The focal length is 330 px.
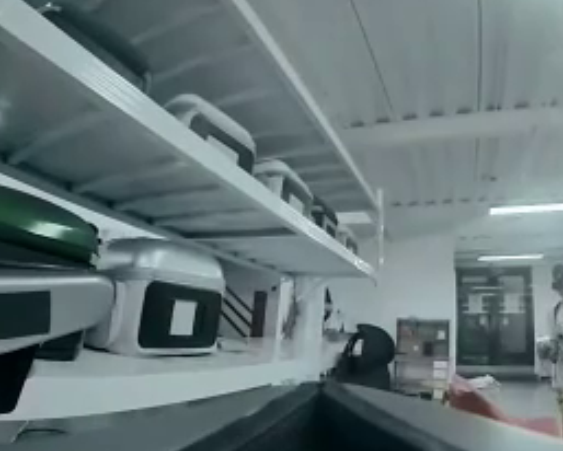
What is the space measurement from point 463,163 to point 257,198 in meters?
3.166

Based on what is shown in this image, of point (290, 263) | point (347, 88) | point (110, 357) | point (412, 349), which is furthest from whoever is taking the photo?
point (412, 349)

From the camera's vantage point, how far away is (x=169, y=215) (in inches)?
44.47

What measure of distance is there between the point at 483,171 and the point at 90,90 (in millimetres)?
3805

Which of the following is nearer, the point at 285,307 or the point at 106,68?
the point at 106,68

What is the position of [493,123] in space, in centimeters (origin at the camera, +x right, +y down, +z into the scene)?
(171.5, -84.3, 229.0)

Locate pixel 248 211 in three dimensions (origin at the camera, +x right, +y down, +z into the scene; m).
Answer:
(-0.098, -0.042, 0.977)

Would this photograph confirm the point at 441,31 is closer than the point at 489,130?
Yes

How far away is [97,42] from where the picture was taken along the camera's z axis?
0.587 meters

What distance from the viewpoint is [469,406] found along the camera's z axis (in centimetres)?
126.4

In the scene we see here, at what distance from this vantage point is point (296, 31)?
1966 millimetres

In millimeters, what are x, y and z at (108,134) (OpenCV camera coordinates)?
(-330, -169, 590)

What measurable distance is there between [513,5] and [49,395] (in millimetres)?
2418

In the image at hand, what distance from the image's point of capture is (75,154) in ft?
2.304

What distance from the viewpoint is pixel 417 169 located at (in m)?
3.462

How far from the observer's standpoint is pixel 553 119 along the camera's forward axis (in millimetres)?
2052

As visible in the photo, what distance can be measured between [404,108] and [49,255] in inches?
105.59

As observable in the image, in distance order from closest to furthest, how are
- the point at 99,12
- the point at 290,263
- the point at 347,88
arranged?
the point at 99,12, the point at 290,263, the point at 347,88

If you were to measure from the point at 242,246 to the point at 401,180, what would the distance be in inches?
116.10

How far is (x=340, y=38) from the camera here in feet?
6.435

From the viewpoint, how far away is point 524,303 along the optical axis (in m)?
4.274

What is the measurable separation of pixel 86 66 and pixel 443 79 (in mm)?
2412

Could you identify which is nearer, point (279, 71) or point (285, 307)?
point (279, 71)
